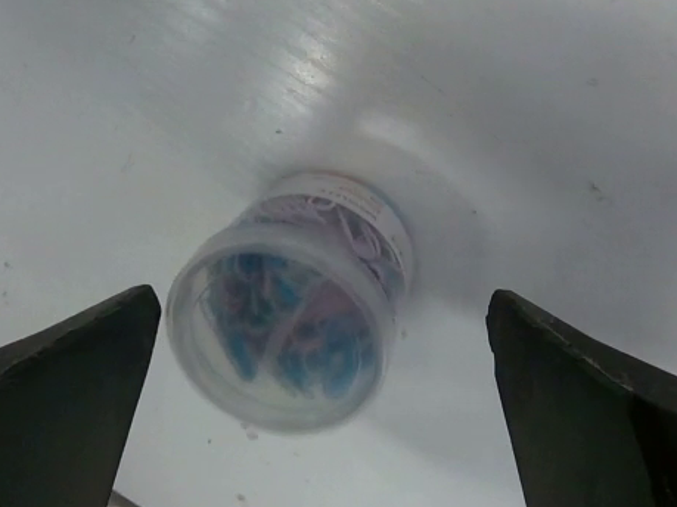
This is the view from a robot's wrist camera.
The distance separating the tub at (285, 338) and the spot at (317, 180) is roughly 5.2 centimeters.
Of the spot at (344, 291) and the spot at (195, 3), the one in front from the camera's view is the spot at (344, 291).
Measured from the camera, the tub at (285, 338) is 15.0 centimeters away.
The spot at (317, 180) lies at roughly 17.6 centimeters from the camera.
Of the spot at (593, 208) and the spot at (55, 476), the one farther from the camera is the spot at (593, 208).
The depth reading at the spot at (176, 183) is 19.4 centimeters.
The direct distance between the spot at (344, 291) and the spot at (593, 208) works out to 8.0 centimeters.
